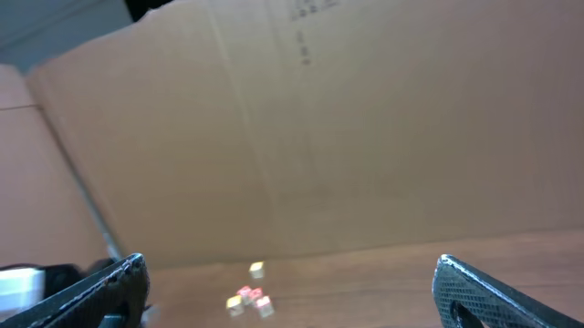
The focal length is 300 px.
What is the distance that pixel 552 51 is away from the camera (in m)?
0.559

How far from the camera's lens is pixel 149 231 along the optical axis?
1021mm

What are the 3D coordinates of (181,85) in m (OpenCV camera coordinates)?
(-0.287, -0.206, 0.783)

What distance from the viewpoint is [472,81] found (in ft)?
2.002

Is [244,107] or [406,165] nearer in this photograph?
[406,165]

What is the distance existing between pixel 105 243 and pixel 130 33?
0.787 m

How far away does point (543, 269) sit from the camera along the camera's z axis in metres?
0.587

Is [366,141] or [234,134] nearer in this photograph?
[366,141]

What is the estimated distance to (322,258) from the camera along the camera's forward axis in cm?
83.8

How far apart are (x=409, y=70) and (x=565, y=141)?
1.152 ft

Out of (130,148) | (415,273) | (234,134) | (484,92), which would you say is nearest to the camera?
(484,92)

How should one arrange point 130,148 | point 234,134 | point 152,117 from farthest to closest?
point 130,148 → point 152,117 → point 234,134

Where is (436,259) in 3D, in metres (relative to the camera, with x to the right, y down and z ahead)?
(0.351, 0.231, 0.702)

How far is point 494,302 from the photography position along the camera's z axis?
0.068m

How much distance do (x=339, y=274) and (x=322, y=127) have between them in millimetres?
376

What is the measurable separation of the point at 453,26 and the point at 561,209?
1.557 feet

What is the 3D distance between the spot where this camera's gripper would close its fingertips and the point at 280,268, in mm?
802

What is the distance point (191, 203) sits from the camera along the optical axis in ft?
3.022

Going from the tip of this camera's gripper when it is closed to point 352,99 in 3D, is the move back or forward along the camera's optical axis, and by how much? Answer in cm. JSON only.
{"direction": "forward", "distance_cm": 59.0}

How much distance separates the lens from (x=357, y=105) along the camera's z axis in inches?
27.00

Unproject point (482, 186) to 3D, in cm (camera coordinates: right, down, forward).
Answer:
(44.7, 5.5, 68.1)

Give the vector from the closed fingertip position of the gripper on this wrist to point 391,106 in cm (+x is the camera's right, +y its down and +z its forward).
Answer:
(23.2, -16.3, 57.3)

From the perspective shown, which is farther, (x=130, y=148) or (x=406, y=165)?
(x=130, y=148)

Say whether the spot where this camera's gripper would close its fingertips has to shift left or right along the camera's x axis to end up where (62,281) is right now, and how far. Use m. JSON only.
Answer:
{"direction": "left", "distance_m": 0.335}

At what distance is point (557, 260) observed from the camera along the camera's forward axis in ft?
1.957

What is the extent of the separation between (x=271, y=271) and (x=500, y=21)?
31.30 inches

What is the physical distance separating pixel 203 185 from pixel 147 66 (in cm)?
36.1
